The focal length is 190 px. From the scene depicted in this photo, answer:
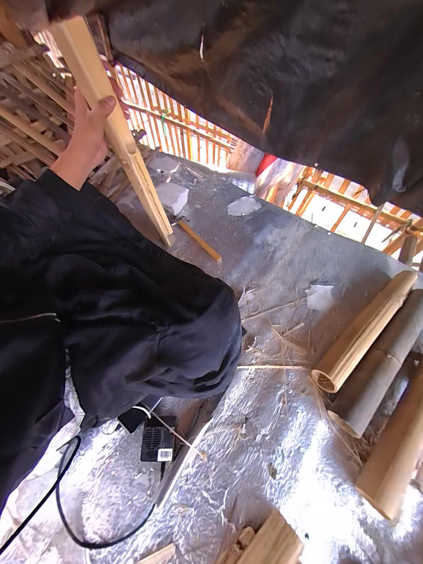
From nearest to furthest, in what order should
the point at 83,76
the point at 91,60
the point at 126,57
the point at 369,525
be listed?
the point at 83,76, the point at 91,60, the point at 369,525, the point at 126,57

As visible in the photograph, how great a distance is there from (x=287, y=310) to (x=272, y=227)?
0.373 meters

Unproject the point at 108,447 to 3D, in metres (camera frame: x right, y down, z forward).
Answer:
(-0.237, 0.383, 0.438)

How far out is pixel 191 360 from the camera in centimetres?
34.9

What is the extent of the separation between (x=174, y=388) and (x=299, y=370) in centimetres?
35.3

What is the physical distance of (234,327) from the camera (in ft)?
1.363

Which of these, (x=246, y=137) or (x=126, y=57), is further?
(x=126, y=57)

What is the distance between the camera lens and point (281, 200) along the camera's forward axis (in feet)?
4.562

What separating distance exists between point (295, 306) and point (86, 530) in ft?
2.342

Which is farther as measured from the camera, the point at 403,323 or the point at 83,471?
the point at 403,323

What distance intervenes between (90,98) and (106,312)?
1.271 ft

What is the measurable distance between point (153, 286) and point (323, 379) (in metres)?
0.508

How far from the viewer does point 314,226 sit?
82.8cm

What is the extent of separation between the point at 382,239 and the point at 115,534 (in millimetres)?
1768

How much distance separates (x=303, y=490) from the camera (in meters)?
0.408

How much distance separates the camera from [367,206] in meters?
1.180

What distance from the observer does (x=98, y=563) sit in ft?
1.152

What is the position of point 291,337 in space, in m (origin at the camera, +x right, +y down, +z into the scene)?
(0.244, 0.171, 0.582)

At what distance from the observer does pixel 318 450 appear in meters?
0.450

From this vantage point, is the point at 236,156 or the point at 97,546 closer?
the point at 97,546

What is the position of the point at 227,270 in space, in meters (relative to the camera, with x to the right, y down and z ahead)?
(0.061, -0.044, 0.698)

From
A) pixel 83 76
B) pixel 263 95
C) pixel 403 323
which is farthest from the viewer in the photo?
pixel 263 95

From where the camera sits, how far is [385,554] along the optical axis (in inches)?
14.83
